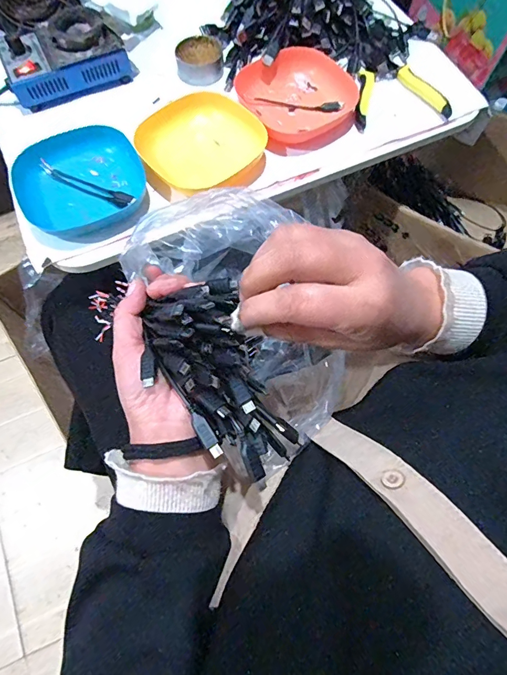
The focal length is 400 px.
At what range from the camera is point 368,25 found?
543mm

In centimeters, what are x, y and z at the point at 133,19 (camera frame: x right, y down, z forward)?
(-16.4, -43.5, 54.2)

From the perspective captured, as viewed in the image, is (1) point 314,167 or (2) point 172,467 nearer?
(2) point 172,467

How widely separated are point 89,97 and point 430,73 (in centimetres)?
45.9

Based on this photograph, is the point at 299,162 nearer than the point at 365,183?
Yes

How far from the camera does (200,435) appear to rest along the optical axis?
9.51 inches

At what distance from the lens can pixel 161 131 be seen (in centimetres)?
48.2

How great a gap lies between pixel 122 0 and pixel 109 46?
117mm

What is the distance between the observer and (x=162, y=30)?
582 millimetres

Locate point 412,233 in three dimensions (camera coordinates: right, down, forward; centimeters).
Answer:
(24.8, -16.2, 62.1)

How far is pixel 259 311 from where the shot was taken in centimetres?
21.4

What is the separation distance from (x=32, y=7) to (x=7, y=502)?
0.88 metres

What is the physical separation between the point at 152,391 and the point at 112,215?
0.886ft

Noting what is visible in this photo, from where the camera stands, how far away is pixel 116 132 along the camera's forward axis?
46.5 cm

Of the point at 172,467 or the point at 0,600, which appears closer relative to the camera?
the point at 172,467

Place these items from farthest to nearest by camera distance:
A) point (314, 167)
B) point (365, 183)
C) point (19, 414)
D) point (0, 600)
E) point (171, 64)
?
point (19, 414) > point (0, 600) > point (365, 183) > point (171, 64) > point (314, 167)

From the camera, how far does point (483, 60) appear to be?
0.86 meters

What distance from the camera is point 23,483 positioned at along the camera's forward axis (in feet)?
2.80

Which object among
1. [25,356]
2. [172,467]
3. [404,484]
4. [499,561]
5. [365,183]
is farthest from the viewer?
[25,356]

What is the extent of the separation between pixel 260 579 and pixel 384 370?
171mm

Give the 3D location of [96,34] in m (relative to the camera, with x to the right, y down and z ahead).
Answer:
(-0.198, -0.383, 0.503)

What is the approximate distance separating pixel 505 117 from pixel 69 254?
0.73 m

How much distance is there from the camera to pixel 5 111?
51.4 cm
